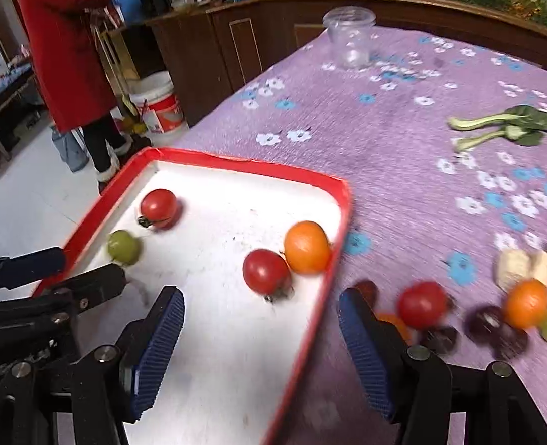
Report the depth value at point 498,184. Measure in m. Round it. 0.24m.
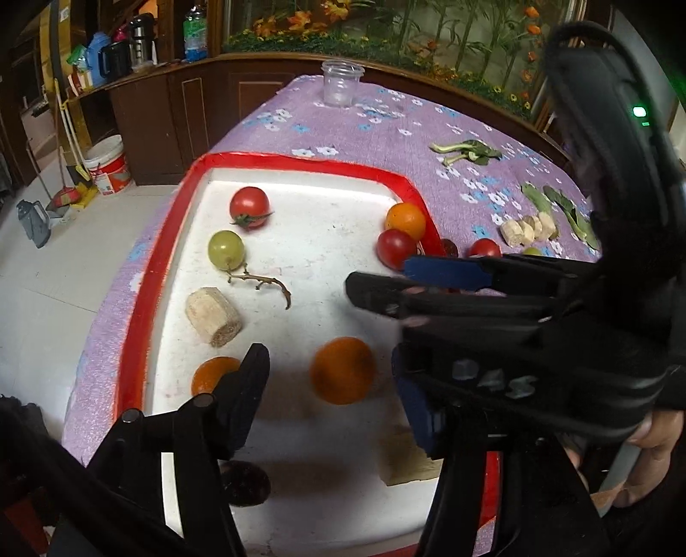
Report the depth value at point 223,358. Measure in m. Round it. 0.12m.
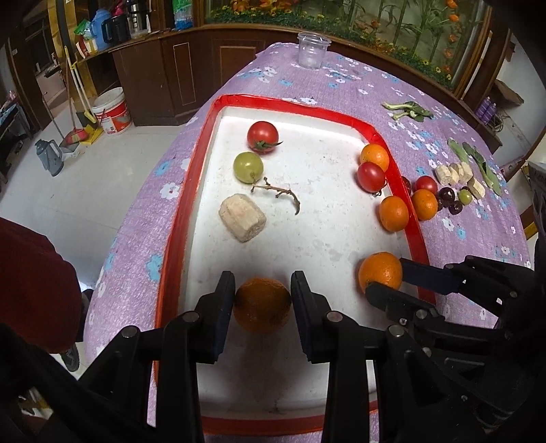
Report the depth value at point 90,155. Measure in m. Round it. 1.23m.
